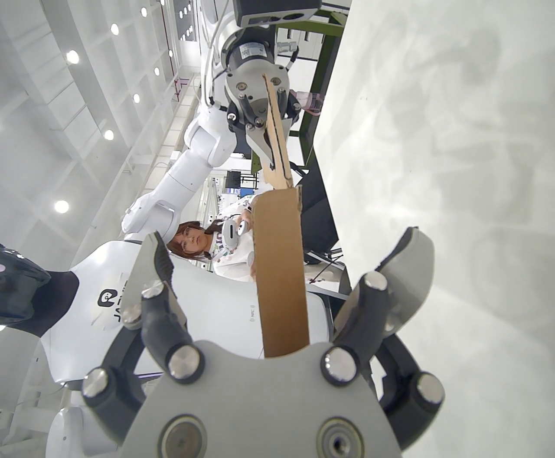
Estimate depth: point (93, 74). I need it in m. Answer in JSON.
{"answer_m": 3.627}
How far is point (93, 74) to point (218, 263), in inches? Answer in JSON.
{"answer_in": 198.9}
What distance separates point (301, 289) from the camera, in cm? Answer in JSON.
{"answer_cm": 9.8}
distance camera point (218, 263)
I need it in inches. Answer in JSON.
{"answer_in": 41.3}
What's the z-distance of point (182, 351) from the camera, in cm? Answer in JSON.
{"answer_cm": 5.5}
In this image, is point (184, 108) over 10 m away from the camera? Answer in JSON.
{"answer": false}
